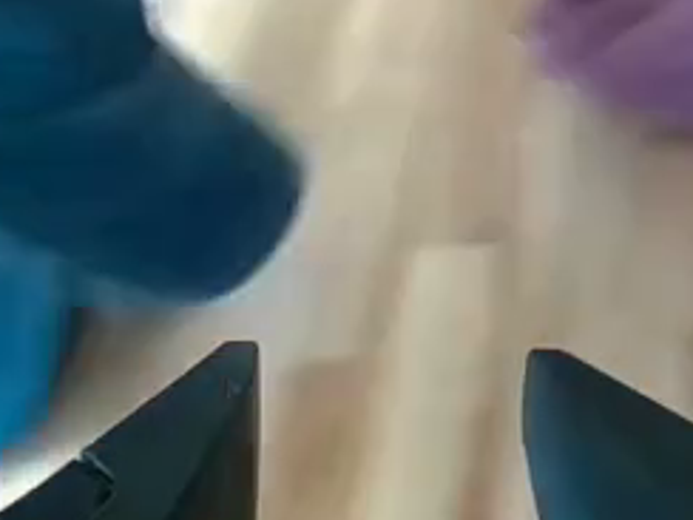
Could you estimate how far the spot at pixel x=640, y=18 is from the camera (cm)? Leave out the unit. 32.4
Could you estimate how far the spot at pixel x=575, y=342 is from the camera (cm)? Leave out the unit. 31.8
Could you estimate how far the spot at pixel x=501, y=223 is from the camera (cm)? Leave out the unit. 36.1
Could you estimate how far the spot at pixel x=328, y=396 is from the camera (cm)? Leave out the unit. 34.6
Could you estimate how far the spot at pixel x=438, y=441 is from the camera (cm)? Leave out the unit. 31.7
